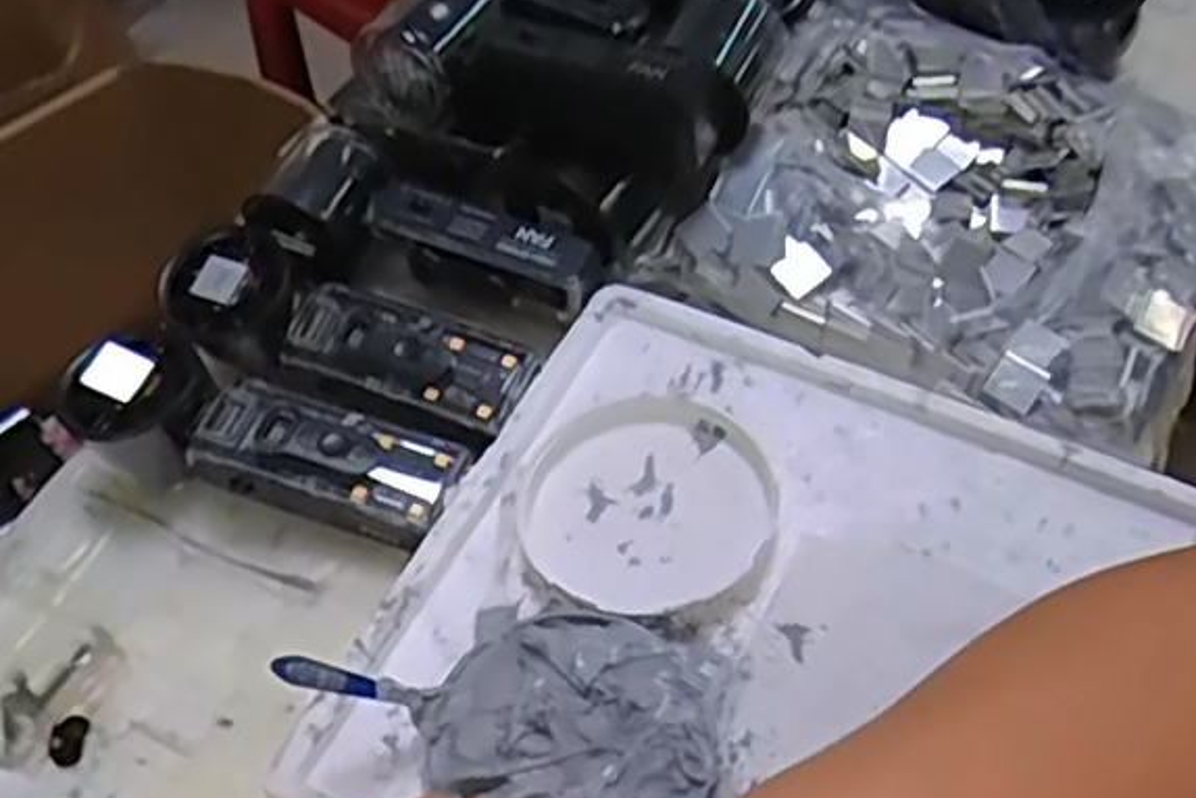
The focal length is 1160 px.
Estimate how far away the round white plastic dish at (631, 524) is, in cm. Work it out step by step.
Opposite edges: (516, 509), (779, 509)
Physical span ~ 10.4 cm
Span in pixels = 779 - 516 = 263 px
Depth = focal length * physical span / span in pixels = 1160 * 10.4 / 263 = 45.9 cm
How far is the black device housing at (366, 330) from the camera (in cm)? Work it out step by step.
Opposite edges: (169, 262), (510, 415)
Physical span ~ 16.1 cm
Span in pixels = sqrt((510 - 169)**2 + (415 - 262)**2) = 374 px
Depth = focal length * physical span / span in pixels = 1160 * 16.1 / 374 = 49.9 cm
